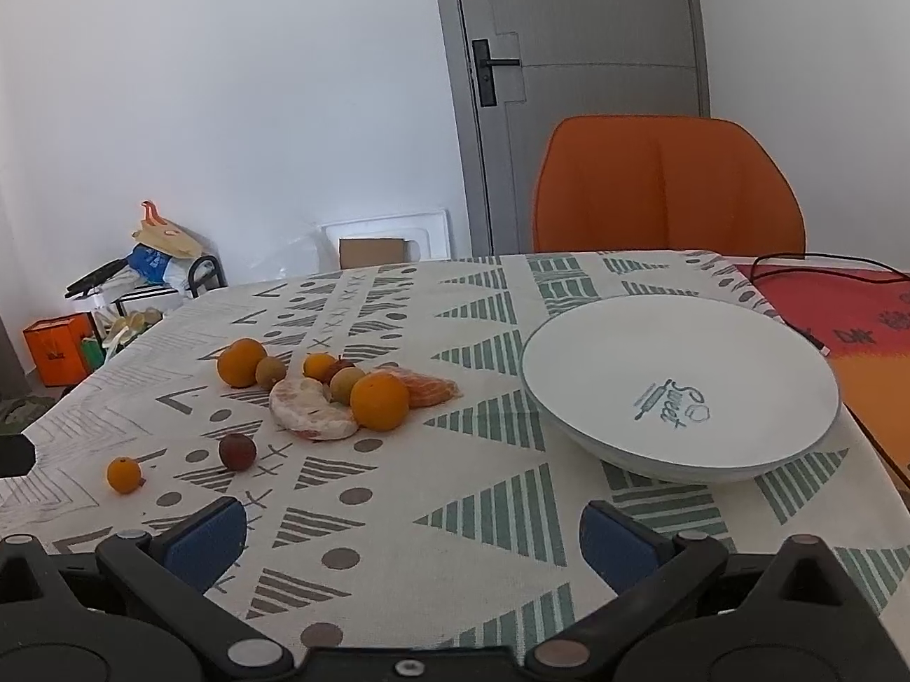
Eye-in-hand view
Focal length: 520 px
**Is the 0.8 inches finger gap too small to fit the orange seen at (381, 397)? True or false?**
true

**The orange seen at (381, 397) stays where it is. Does the white plate seen at (673, 387) need to be moved left or right to reach it?**
left

